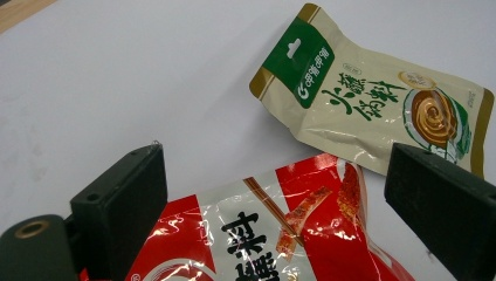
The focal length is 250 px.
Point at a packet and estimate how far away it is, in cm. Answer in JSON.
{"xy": [357, 101], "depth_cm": 20.1}
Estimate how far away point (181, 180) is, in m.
0.193
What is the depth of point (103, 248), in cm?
6.2
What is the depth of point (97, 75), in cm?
24.1
